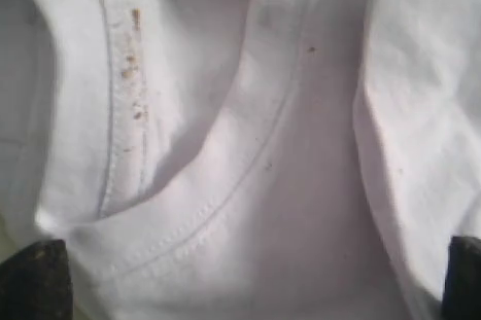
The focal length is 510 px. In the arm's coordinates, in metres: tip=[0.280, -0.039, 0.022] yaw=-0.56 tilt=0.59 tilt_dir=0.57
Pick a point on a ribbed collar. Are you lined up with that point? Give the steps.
Ribbed collar: at (184, 225)
Where the gripper would land: (256, 273)
Offset right in the picture ~ -0.019 m
Offset up in the picture ~ 0.011 m
Picture right, in the arm's axes = (cos(yaw), sin(yaw)) = (cos(-0.56), sin(-0.56)) = (0.847, -0.531)
Picture up, in the arm's axes = (-sin(yaw), cos(yaw)) = (0.531, 0.847)
Move = offset right * picture right + offset up * picture up = -0.019 * (0.847, -0.531) + 0.011 * (0.531, 0.847) = (-0.010, 0.019) m
New position = tip + move = (0.280, -0.039) + (-0.010, 0.019) = (0.270, -0.020) m
Length of the move = sqrt((-0.010)**2 + 0.019**2) = 0.021 m
Lined up (within 0.02 m)? 0.021 >= 0.02, so no
